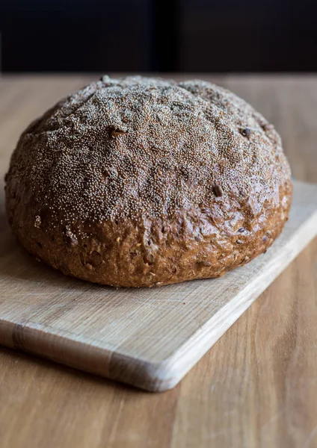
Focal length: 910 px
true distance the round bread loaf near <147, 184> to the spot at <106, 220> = 0.039 m
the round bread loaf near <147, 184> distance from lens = 0.631 m
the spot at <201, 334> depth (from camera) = 0.595 m
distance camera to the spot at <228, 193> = 0.642 m
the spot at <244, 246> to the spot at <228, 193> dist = 0.041 m
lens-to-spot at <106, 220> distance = 0.622 m
